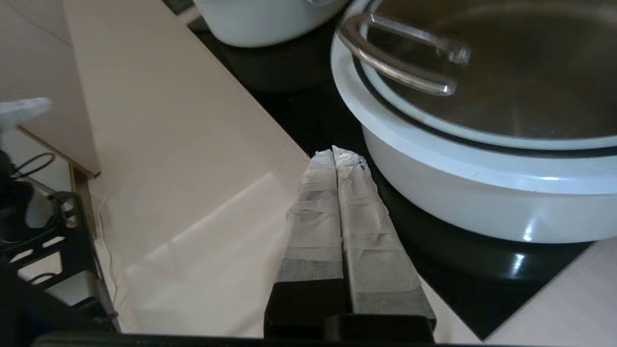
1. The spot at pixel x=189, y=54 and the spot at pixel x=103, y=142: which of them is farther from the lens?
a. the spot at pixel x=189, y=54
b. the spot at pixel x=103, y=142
a. the spot at pixel x=189, y=54
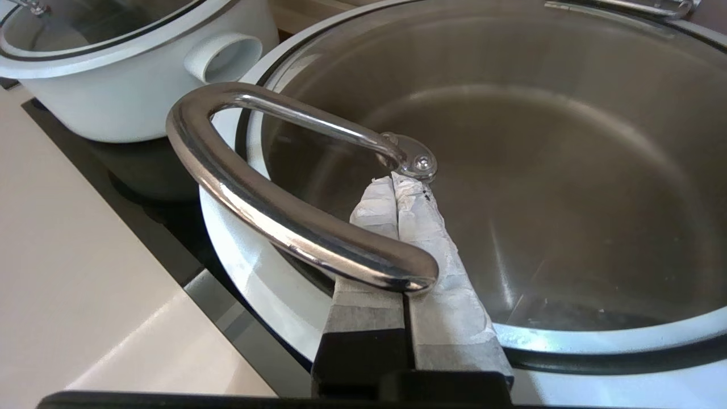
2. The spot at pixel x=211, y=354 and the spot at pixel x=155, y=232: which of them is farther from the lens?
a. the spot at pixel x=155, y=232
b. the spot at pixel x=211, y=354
a. the spot at pixel x=155, y=232
